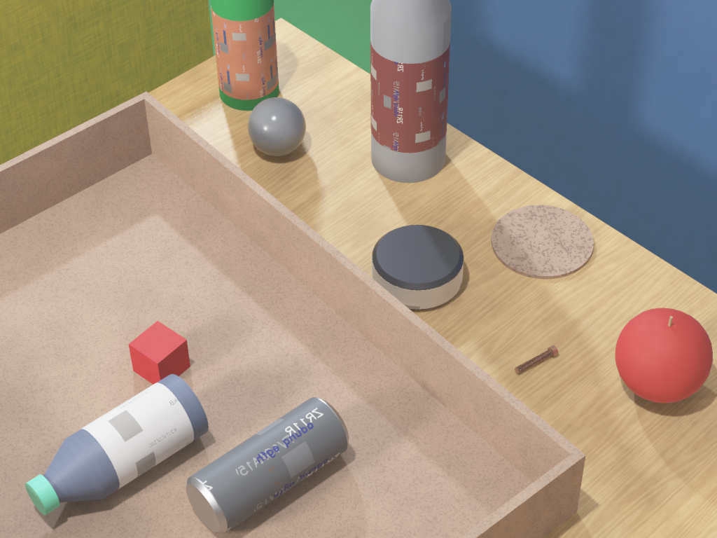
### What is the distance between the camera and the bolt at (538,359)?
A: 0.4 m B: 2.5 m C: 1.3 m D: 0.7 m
C: 1.3 m

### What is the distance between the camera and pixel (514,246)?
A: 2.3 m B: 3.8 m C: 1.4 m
C: 1.4 m

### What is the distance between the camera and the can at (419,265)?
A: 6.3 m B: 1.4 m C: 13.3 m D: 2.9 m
B: 1.4 m

